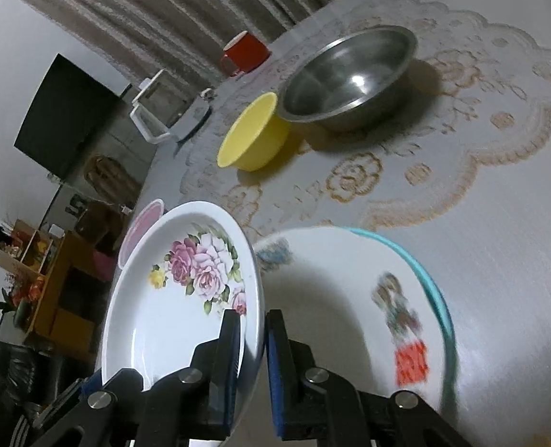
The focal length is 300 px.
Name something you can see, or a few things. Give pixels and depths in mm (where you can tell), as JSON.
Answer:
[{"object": "yellow bowl", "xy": [253, 140]}, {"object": "steel bowl", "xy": [349, 83], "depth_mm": 336}, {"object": "teal-rimmed plate", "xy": [354, 312], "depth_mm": 155}]

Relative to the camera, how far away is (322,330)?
16.5 cm

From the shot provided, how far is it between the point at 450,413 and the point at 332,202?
194 mm

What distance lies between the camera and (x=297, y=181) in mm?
311

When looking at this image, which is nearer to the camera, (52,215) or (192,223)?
(192,223)

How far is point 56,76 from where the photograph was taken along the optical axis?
4.927ft

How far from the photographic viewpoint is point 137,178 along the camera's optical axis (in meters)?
2.299

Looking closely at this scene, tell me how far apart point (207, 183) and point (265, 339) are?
1.283 ft

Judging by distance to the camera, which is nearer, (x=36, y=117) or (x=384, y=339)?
(x=384, y=339)

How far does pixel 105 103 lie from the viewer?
1.781 m

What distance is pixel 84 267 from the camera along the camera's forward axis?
8.262 feet

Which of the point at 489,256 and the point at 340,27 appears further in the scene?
the point at 340,27

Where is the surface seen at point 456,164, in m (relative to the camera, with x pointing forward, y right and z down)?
(0.196, 0.142, -0.048)

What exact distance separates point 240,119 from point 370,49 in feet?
0.670

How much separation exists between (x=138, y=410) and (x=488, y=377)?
16.5 centimetres

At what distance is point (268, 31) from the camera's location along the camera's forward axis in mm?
1554

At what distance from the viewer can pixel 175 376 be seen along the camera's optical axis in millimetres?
73

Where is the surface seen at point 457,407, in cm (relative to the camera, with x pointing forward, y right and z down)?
(11.4, 10.2, 9.6)
